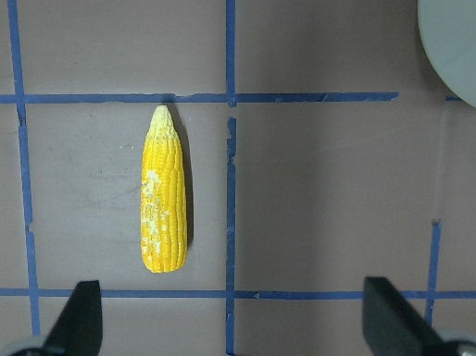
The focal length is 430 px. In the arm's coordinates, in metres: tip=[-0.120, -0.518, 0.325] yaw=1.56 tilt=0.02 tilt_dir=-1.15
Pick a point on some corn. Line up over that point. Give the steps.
Corn: at (162, 173)
Spot straight below the gripper: (213, 150)
Error right in the image ≈ -0.056 m
Error up in the image ≈ -0.017 m
Image right, in the arm's axes = (cos(yaw), sin(yaw)) = (cos(1.56), sin(1.56)) = (0.011, 1.000)
Image up, in the arm's axes = (-sin(yaw), cos(yaw)) = (-1.000, 0.011)
Move = error right · image right + error up · image up = -0.056 · (0.011, 1.000) + (-0.017) · (-1.000, 0.011) = (0.016, -0.056) m
Goal = tip + move = (-0.120, -0.518) + (0.016, -0.056) = (-0.104, -0.574) m
Distance to move = √(0.016² + (-0.056)²) = 0.058 m
Lined up already (within 0.02 m)? 0.058 ≥ 0.02, so no
